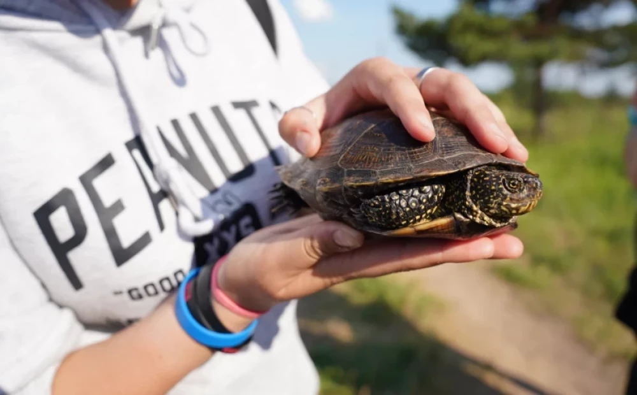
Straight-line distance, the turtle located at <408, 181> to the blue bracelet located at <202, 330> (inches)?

approx. 5.7 in

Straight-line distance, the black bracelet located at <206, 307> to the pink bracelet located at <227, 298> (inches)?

approx. 0.5 in

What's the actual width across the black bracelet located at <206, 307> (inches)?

approx. 0.5 in

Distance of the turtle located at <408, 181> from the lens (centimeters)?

approx. 30.6 cm

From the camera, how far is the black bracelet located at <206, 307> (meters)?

approx. 0.282 m

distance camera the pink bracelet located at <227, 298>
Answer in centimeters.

approx. 28.6 cm

